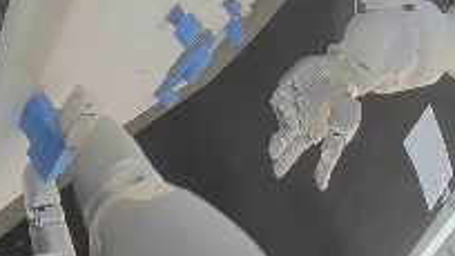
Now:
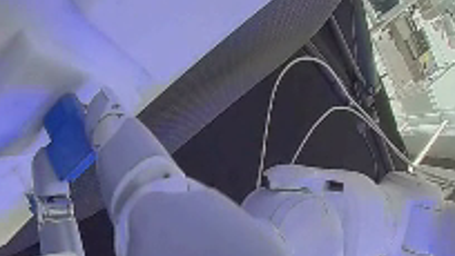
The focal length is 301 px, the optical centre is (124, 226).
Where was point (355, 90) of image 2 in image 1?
out of view
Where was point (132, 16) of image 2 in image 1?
out of view
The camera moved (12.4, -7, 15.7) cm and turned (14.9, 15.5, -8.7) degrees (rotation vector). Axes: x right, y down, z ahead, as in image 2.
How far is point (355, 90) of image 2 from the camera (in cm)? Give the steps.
Same point in image 1: out of view, so can't triangulate
Estimated depth: about 56.3 cm
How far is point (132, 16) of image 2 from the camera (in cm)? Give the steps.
Same point in image 1: out of view, so can't triangulate
Estimated depth: about 11.0 cm
